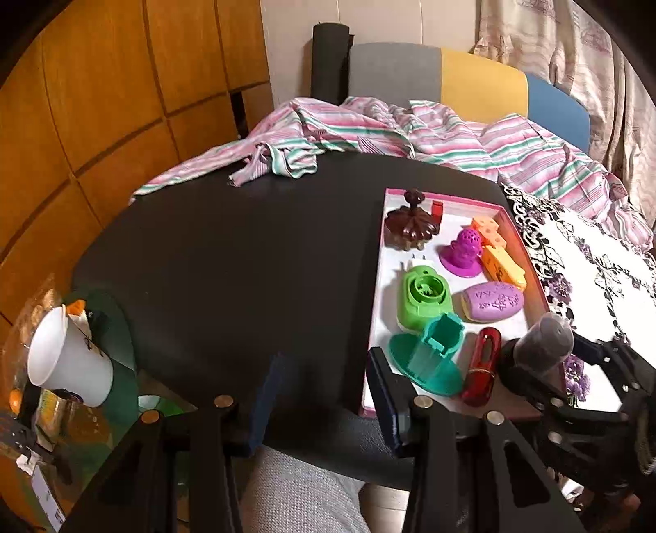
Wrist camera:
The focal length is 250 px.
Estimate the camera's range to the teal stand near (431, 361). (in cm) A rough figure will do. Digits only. 16
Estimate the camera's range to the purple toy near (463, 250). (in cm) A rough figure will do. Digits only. 24
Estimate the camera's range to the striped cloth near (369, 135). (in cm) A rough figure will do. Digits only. 56
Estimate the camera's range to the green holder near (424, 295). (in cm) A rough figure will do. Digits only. 19
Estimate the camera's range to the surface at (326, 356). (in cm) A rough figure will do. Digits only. 22
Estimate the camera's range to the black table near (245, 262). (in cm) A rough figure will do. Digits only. 31
